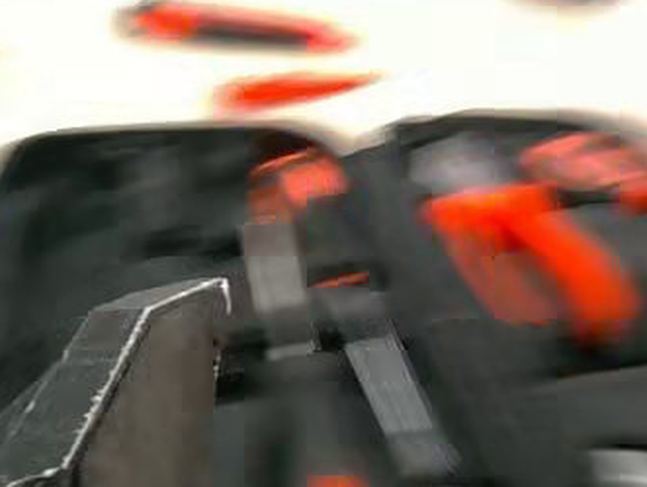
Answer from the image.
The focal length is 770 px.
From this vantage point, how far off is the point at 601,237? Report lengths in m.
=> 0.28 m
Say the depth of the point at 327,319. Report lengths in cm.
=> 24 cm
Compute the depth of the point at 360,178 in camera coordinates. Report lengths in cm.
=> 31 cm
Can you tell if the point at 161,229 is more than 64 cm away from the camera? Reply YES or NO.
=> NO
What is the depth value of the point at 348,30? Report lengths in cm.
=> 53 cm
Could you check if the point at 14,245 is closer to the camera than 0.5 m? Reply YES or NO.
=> YES
